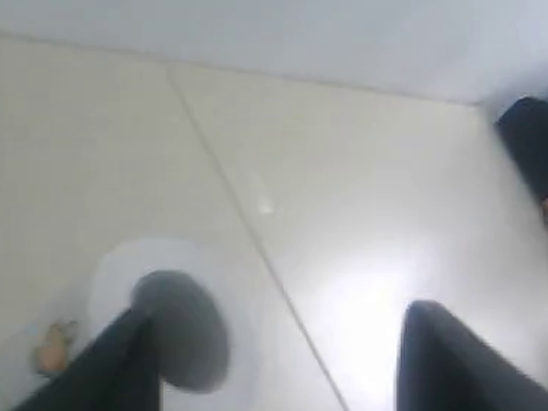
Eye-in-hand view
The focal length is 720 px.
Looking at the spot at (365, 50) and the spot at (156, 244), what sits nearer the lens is the spot at (156, 244).
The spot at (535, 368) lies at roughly 114.2 cm from the camera.
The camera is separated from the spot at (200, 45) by 85.2 cm.
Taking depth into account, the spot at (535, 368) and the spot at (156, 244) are 101.4 cm apart.
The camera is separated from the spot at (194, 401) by 24.7 cm.
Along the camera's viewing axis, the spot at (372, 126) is 122.4 cm out.
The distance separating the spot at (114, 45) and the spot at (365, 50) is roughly 47.7 cm.
